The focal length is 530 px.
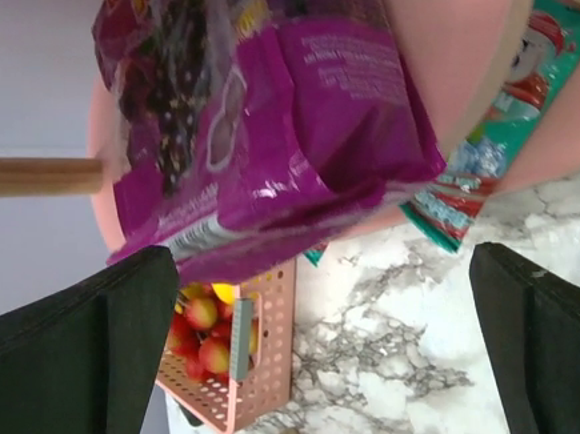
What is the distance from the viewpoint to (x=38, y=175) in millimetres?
408

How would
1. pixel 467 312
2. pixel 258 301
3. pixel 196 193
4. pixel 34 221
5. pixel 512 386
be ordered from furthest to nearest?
pixel 34 221 → pixel 258 301 → pixel 467 312 → pixel 196 193 → pixel 512 386

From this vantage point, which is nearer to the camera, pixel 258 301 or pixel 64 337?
pixel 64 337

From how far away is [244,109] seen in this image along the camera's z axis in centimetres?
16.3

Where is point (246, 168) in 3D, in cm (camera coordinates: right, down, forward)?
(-1.3, -1.5, 16.0)

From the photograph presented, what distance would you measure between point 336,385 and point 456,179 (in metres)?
0.274

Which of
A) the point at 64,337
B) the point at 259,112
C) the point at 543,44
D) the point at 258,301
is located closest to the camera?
the point at 64,337

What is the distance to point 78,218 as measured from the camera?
848 mm

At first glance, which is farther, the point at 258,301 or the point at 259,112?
the point at 258,301

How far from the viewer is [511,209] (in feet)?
1.190

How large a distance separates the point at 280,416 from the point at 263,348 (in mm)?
109

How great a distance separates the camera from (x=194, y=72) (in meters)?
0.203

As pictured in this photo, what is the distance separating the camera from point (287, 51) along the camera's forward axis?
0.155 meters

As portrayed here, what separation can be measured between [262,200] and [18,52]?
456mm

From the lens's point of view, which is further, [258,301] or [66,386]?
[258,301]

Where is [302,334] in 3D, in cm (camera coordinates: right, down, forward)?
(1.4, 12.3, 55.9)

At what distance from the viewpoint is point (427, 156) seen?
17.0 cm

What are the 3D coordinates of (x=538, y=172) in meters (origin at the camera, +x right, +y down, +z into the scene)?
(0.159, -0.028, 0.320)

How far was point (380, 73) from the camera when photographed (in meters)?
0.161

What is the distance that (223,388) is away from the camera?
23.91 inches

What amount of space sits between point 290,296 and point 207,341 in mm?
109

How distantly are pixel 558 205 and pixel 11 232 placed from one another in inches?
28.99

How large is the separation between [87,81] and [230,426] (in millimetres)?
401
